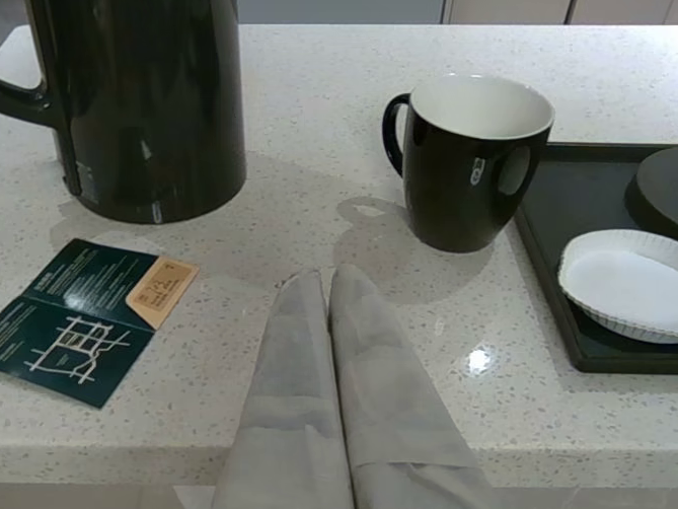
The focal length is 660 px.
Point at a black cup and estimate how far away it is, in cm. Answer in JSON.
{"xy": [455, 154], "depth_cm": 40.1}
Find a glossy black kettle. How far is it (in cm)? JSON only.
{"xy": [136, 95], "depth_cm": 42.7}
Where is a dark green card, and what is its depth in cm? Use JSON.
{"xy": [68, 337], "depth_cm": 40.0}
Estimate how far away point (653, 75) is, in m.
0.67
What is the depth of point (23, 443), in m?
0.35
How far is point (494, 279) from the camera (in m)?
0.45
